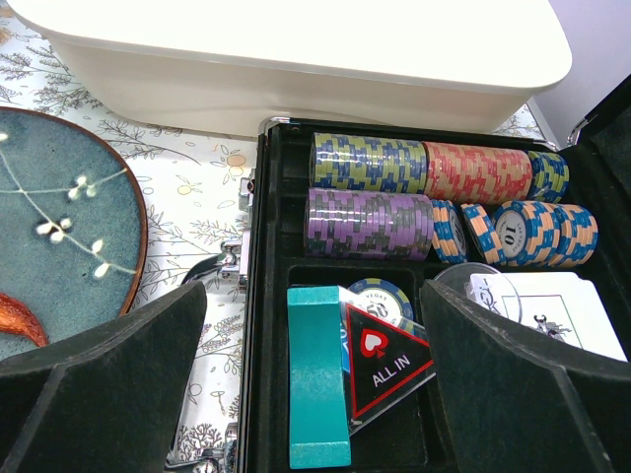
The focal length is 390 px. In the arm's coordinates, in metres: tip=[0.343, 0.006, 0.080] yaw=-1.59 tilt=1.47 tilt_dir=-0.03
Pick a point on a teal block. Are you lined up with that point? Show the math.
Teal block: pixel (318, 424)
Where the gripper would land if lowered straight down: (303, 326)
Offset right in the picture ≈ 0.008 m
Offset up in the picture ≈ -0.041 m
Picture right, in the arm's axes = (cos(yaw), sin(yaw)) = (cos(-1.59), sin(-1.59)) = (-0.019, -1.000)
Picture up, in the arm's axes = (-sin(yaw), cos(yaw)) = (1.000, -0.019)
Move = offset right × picture right + offset up × picture up = 0.008 × (-0.019, -1.000) + (-0.041) × (1.000, -0.019) = (-0.041, -0.007) m
Target = tip + move = (0.343, 0.006) + (-0.041, -0.007) = (0.302, -0.001) m
Length of the move = √((-0.041)² + (-0.007)²) = 0.042 m
Lined up (within 0.02 m)? 0.042 ≥ 0.02, so no
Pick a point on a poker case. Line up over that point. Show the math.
Poker case: pixel (408, 439)
Where the gripper would land if lowered straight down: (303, 326)
Offset right in the picture ≈ 0.053 m
Offset up in the picture ≈ -0.043 m
Picture right, in the arm's axes = (cos(yaw), sin(yaw)) = (cos(-1.59), sin(-1.59)) = (-0.019, -1.000)
Picture up, in the arm's axes = (-sin(yaw), cos(yaw)) = (1.000, -0.019)
Move = offset right × picture right + offset up × picture up = 0.053 × (-0.019, -1.000) + (-0.043) × (1.000, -0.019) = (-0.044, -0.052) m
Target = tip + move = (0.343, 0.006) + (-0.044, -0.052) = (0.299, -0.046) m
Length of the move = √((-0.044)² + (-0.052)²) = 0.068 m
Already lined up (within 0.02 m)? 0.068 ≥ 0.02, so no
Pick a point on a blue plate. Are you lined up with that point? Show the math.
Blue plate: pixel (73, 229)
Where the gripper would land if lowered straight down: (303, 326)
Offset right in the picture ≈ -0.127 m
Offset up in the picture ≈ 0.056 m
Picture right, in the arm's axes = (cos(yaw), sin(yaw)) = (cos(-1.59), sin(-1.59)) = (-0.019, -1.000)
Picture up, in the arm's axes = (-sin(yaw), cos(yaw)) = (1.000, -0.019)
Move = offset right × picture right + offset up × picture up = -0.127 × (-0.019, -1.000) + 0.056 × (1.000, -0.019) = (0.058, 0.126) m
Target = tip + move = (0.343, 0.006) + (0.058, 0.126) = (0.401, 0.132) m
Length of the move = √(0.058² + 0.126²) = 0.139 m
Lined up (within 0.02 m)? 0.139 ≥ 0.02, so no
